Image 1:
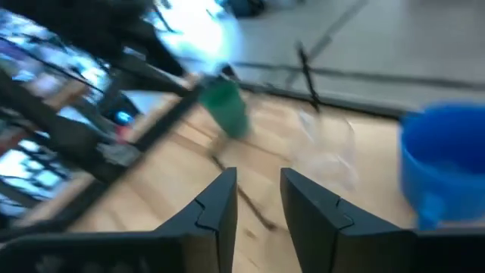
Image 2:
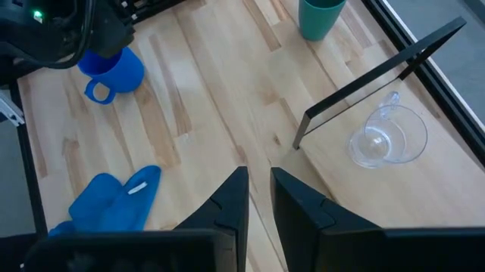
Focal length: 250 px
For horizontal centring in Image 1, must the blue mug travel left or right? left
